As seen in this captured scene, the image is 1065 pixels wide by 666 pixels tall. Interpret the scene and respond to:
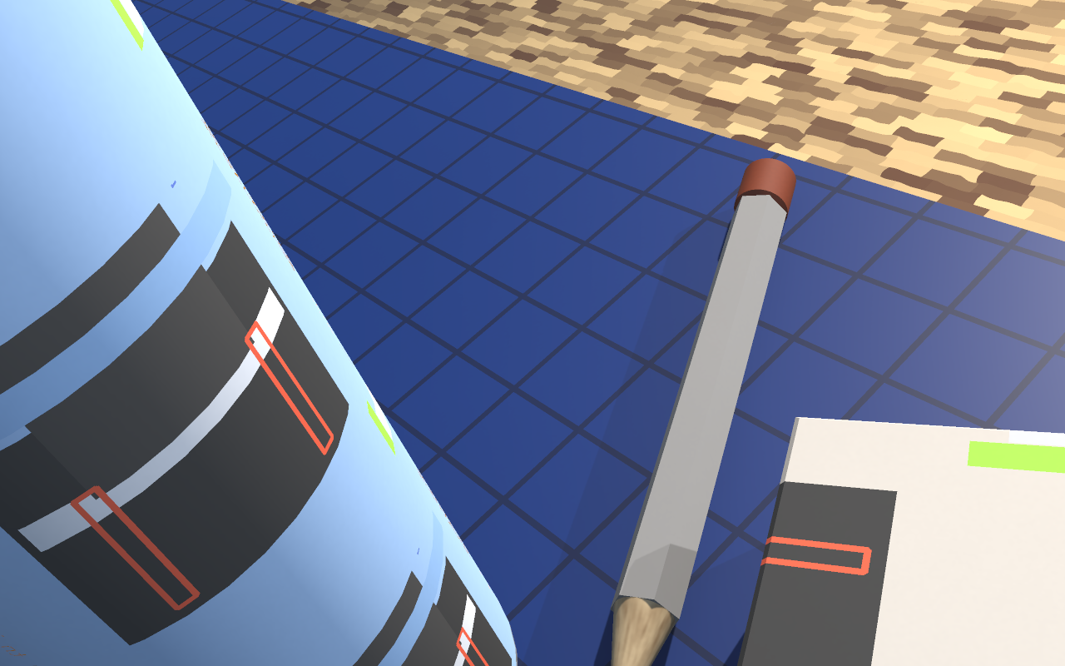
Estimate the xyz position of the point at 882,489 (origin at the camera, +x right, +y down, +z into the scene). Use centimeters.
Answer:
(4.5, 2.0, 13.5)

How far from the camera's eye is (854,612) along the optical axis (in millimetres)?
124

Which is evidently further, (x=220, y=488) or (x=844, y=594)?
(x=844, y=594)

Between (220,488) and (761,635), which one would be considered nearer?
(220,488)

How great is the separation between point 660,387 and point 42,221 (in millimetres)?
130

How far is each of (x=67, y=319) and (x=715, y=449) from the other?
0.364 ft

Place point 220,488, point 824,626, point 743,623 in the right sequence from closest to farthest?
1. point 220,488
2. point 824,626
3. point 743,623

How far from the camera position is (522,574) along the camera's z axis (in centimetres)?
17.4

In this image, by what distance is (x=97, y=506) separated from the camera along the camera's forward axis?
0.305 feet

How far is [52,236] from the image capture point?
0.082 m

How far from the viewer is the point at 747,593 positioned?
0.522ft

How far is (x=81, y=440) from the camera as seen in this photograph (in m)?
0.089

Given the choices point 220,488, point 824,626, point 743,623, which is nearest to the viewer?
point 220,488

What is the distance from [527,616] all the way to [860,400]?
0.216 feet

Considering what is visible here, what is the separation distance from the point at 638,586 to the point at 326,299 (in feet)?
0.399

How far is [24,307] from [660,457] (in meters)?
0.110

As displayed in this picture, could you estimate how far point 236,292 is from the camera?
0.327 feet

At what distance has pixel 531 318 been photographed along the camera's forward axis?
220 mm

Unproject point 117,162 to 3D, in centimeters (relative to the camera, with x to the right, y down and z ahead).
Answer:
(-3.4, -1.4, 8.7)

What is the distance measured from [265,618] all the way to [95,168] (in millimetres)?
50

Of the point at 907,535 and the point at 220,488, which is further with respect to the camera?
the point at 907,535

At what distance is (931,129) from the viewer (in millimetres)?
1280

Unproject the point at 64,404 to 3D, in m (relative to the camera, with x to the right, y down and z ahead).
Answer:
(-0.038, 0.006, 0.087)
